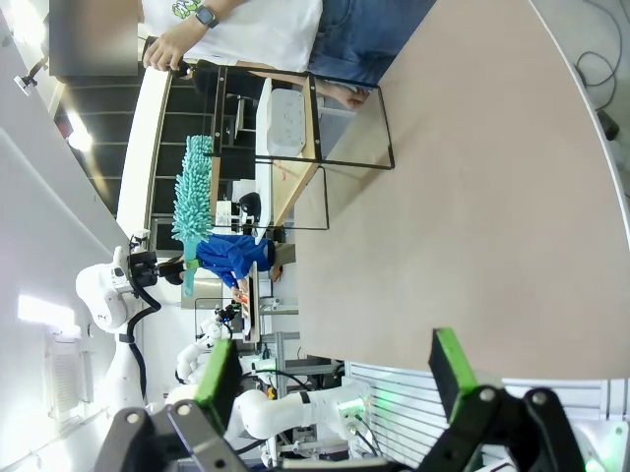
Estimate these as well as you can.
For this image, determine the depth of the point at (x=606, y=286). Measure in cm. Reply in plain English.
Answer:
The distance between the lens and the point at (x=606, y=286) is 25.2 cm.
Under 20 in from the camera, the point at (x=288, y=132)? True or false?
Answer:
false
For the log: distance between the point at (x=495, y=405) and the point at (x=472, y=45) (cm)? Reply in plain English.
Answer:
As the crow flies, the point at (x=495, y=405) to the point at (x=472, y=45) is 50.7 cm.
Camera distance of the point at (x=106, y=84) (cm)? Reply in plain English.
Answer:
The point at (x=106, y=84) has a depth from the camera of 459.8 cm.
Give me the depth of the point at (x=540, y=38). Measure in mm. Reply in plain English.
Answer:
Along the camera's viewing axis, the point at (x=540, y=38) is 304 mm out.
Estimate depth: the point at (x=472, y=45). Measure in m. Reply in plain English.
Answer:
The camera is separated from the point at (x=472, y=45) by 0.424 m.
